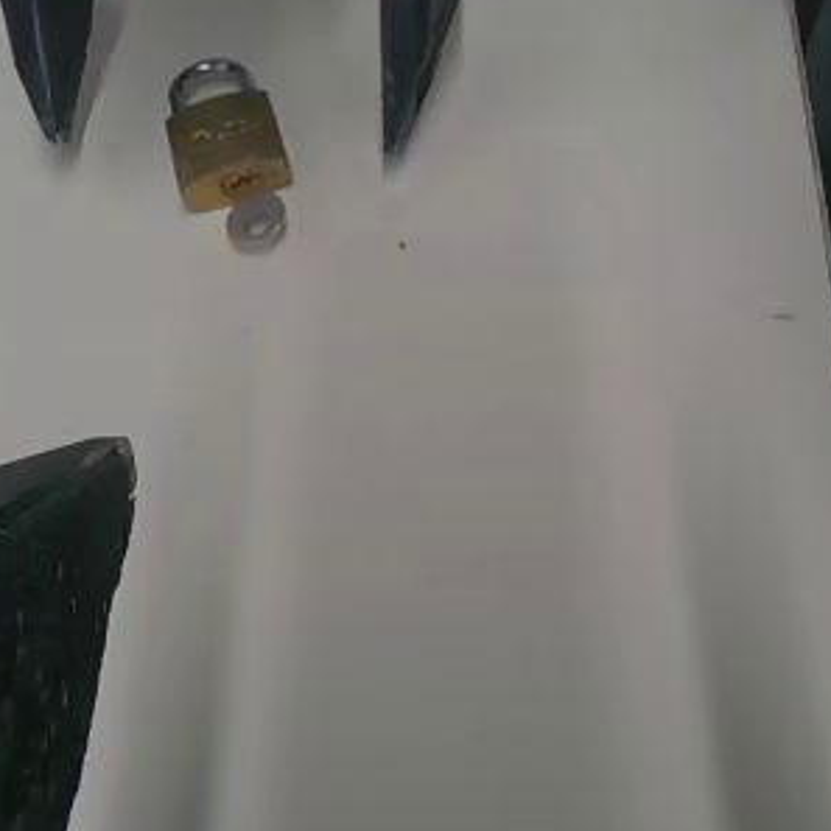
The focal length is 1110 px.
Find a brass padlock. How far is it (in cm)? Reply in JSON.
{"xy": [230, 158], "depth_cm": 22.7}
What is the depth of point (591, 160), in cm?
22.9
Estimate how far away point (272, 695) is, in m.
0.180
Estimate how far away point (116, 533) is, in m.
0.099
